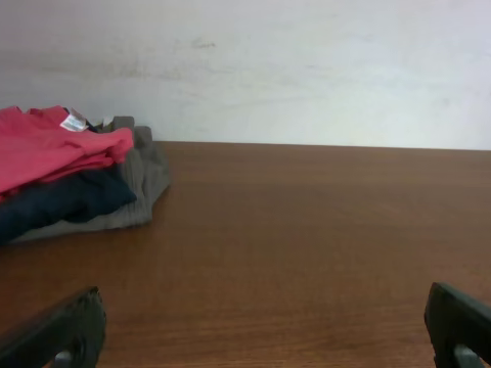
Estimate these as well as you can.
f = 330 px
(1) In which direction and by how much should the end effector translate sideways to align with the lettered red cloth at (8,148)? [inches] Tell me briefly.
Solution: Around 11.2 inches to the left.
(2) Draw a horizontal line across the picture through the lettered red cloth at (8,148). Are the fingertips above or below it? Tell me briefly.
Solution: The fingertips appear below the lettered red cloth at (8,148) in the picture.
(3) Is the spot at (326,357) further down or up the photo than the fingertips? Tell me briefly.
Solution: In the photo, the spot at (326,357) appears further down.
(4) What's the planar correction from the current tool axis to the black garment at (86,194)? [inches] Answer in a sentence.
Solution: Go 7.4 inches to the left and 3.4 inches down.
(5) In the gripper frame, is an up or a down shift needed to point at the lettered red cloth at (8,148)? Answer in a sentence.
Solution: The gripper should go down.
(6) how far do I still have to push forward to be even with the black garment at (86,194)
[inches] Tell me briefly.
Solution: 9.1 inches from the fingertips.
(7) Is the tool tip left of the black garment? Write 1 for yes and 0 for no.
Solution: 0
